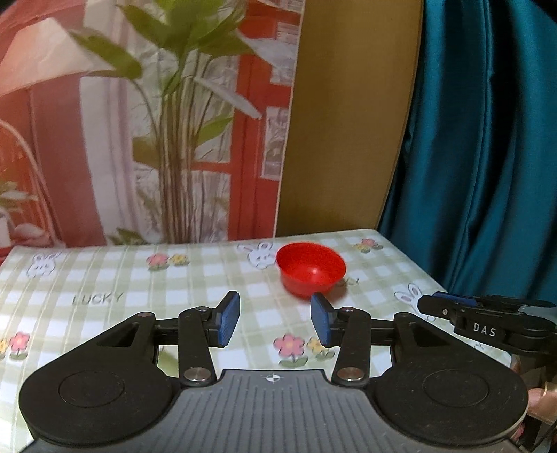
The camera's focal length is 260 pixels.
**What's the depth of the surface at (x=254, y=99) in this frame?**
Approximately 43.1 centimeters.

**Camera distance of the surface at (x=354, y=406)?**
Roughly 4.7 centimeters from the viewpoint.

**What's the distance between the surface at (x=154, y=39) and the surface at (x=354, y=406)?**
They're about 49.3 centimeters apart.

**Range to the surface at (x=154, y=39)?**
About 30.4 centimeters.

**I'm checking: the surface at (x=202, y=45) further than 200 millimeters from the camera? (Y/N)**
Y.

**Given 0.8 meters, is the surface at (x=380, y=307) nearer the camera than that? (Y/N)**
Y.

